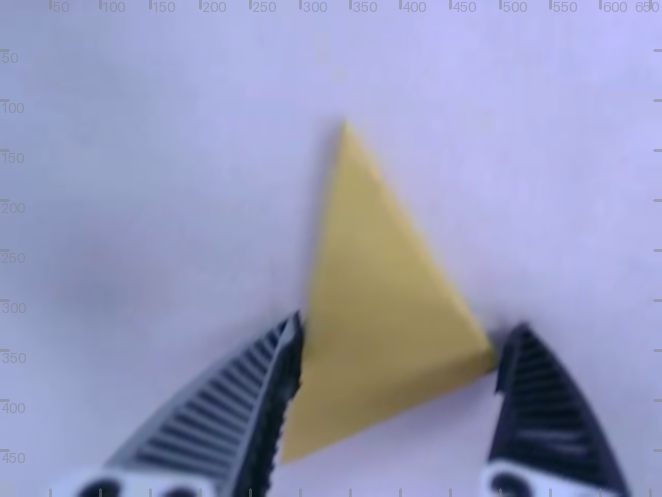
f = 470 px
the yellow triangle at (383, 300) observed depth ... 118 millimetres
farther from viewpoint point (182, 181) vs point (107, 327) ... point (107, 327)
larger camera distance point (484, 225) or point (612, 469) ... point (484, 225)
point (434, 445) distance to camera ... 137 millimetres
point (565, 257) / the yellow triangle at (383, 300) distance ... 44 millimetres
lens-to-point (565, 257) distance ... 110 millimetres
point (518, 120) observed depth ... 101 millimetres
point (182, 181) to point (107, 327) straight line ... 55 millimetres
